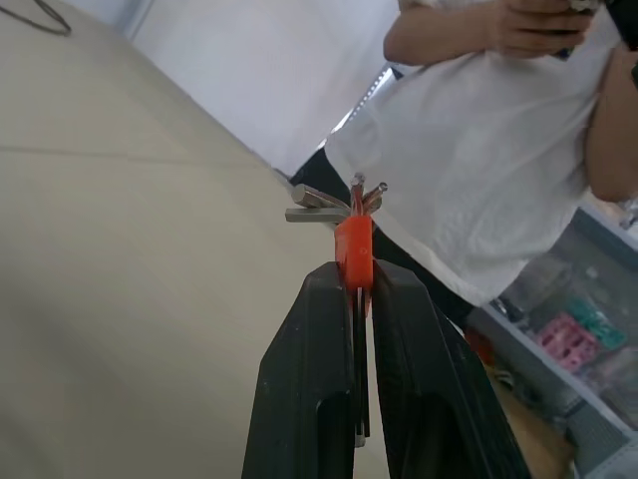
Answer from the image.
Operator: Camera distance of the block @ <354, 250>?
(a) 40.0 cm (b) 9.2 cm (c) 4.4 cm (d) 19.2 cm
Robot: (b) 9.2 cm
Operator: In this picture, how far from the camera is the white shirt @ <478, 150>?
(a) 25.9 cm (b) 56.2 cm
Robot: (b) 56.2 cm
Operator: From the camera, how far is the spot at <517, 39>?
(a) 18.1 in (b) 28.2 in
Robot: (a) 18.1 in
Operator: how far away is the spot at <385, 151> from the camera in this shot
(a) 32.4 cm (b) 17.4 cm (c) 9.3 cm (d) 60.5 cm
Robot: (d) 60.5 cm
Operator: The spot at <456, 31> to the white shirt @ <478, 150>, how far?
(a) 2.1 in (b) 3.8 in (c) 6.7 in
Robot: (c) 6.7 in
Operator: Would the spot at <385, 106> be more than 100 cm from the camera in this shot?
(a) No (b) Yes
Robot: (a) No
